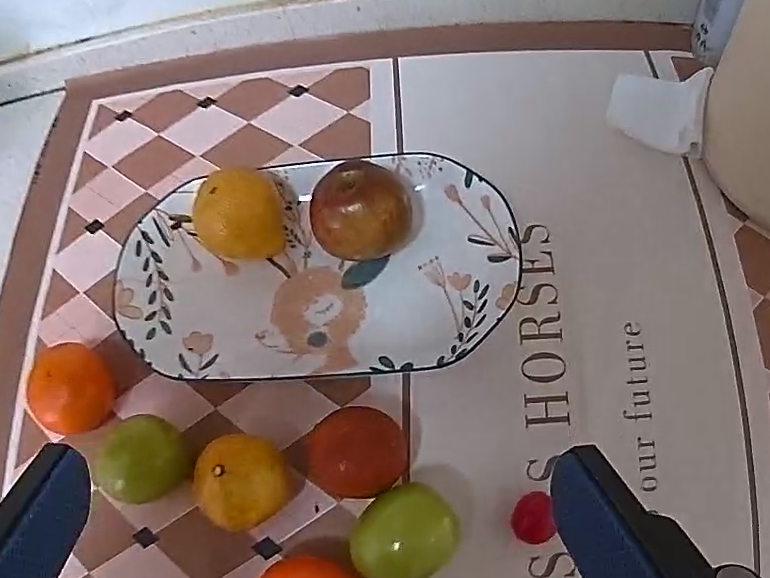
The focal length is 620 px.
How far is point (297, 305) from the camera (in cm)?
40.4
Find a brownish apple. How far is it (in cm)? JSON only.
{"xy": [361, 210], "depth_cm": 36.6}
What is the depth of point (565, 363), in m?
0.359
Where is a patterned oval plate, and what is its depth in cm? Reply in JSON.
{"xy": [422, 321], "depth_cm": 38.1}
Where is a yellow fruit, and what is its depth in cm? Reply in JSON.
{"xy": [239, 213], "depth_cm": 38.1}
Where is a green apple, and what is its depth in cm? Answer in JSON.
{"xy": [142, 458], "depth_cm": 34.0}
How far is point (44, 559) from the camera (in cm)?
9.0
